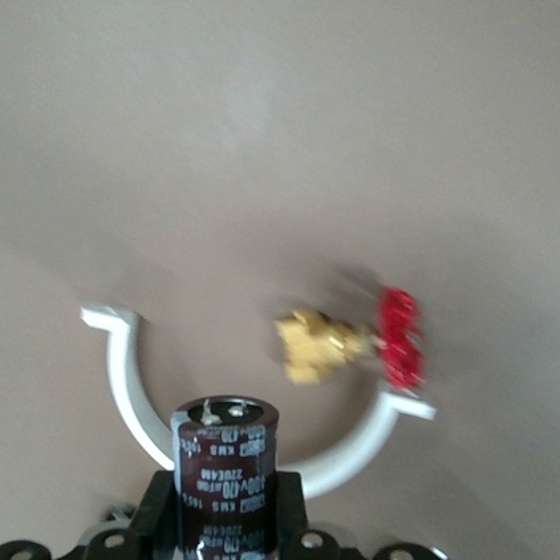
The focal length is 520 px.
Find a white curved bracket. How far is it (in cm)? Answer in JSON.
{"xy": [328, 470], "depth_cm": 29.5}
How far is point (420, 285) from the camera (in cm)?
28.2
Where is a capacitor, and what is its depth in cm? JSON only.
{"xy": [224, 434], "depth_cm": 13.3}
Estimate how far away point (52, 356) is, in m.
0.326
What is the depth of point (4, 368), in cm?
33.3
